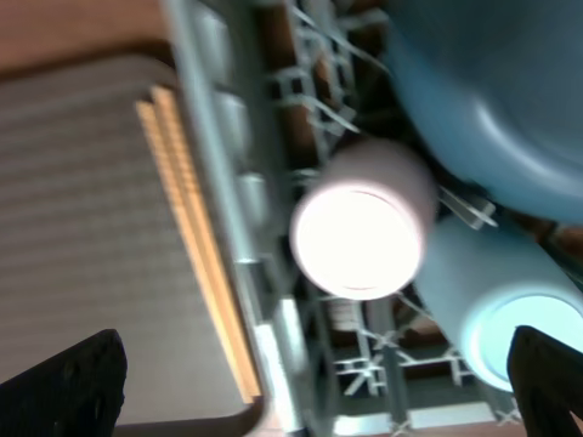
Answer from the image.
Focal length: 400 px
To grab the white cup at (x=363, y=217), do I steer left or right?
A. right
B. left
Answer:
A
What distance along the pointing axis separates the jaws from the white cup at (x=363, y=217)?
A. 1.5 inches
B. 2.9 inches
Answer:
B
